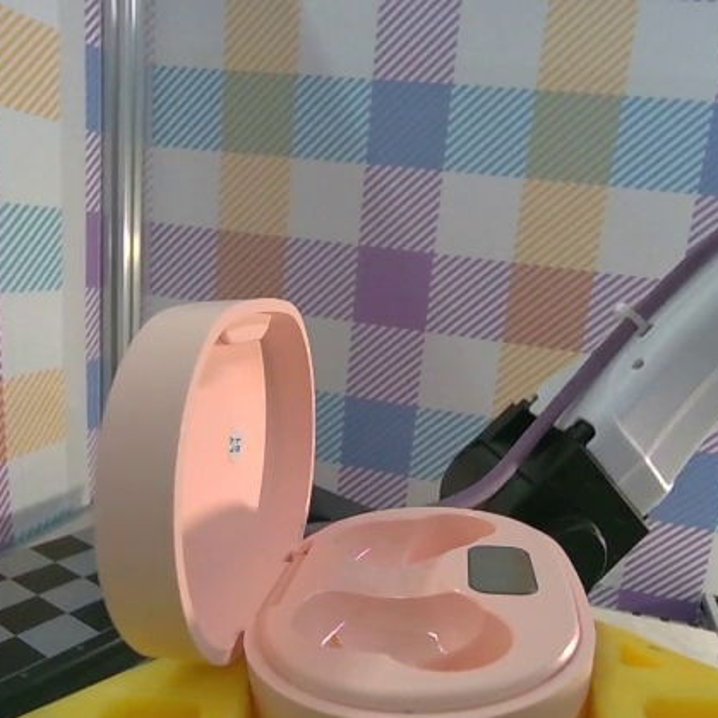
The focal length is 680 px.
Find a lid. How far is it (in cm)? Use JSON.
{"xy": [208, 432], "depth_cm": 8.4}
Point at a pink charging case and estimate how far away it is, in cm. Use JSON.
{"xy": [417, 641], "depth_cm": 7.5}
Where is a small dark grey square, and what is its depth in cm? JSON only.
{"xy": [501, 569], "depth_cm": 8.6}
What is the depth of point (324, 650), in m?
0.066
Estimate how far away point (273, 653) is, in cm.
6.7
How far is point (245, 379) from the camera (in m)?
0.093
